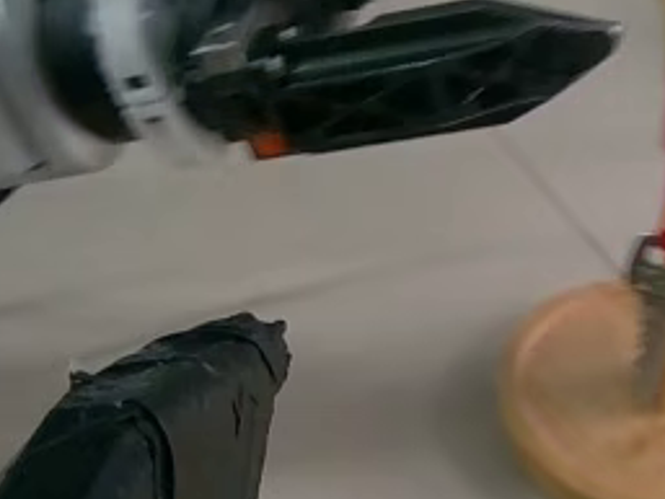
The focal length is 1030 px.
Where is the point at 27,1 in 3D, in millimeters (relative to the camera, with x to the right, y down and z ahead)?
(-76, -63, 278)

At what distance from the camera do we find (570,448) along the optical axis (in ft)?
1.026

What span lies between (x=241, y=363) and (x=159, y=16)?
18.4 cm

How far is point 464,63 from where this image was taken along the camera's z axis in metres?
0.224

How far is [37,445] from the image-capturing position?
7.3 cm

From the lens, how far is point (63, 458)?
0.072 meters

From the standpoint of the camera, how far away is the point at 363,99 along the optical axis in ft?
0.808

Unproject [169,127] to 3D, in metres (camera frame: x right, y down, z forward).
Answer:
(-0.040, -0.031, 0.269)

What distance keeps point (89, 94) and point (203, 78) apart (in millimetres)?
39

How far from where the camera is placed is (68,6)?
277 millimetres

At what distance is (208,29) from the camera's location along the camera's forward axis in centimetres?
26.3

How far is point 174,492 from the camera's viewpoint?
0.076 meters

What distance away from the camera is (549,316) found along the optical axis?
358 millimetres

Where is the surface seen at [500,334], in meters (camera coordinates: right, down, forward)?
(0.065, 0.033, 0.386)

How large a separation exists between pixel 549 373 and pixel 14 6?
7.68 inches
